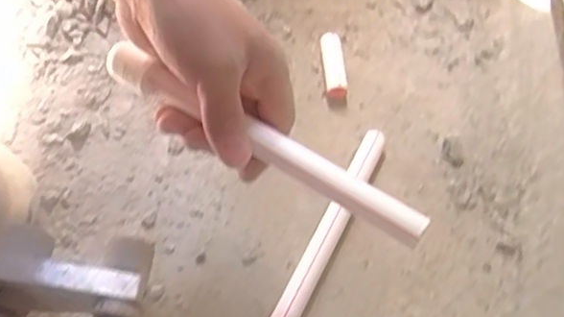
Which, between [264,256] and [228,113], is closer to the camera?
[228,113]

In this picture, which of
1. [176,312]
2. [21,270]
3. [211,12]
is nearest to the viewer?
[211,12]

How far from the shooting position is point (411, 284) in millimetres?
520

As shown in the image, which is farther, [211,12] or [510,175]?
[510,175]

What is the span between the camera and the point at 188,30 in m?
0.34

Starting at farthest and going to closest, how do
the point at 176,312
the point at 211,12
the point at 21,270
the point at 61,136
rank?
the point at 61,136 > the point at 176,312 > the point at 21,270 > the point at 211,12

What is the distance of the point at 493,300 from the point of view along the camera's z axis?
517mm

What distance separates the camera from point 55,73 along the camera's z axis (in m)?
0.58

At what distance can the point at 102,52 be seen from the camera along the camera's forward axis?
607mm

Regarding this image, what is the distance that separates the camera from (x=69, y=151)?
555 millimetres

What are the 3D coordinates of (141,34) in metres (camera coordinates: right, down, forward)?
(-0.085, -0.075, 0.363)

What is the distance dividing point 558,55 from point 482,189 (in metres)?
0.16

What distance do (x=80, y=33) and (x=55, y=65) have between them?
0.04m

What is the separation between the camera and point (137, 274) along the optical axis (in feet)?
1.39

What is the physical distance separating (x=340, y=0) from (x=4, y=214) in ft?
1.32

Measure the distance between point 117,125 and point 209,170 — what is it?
0.10 meters

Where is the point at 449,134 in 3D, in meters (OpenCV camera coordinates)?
(0.158, -0.023, 0.588)

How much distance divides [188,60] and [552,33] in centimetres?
42.4

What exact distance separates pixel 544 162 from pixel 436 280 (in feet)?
0.49

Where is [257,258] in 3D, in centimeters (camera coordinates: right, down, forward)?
(-2.1, 8.3, 52.0)

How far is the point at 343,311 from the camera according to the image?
19.97 inches

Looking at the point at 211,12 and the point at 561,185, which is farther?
the point at 561,185

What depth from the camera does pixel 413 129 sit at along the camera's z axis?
0.59 meters
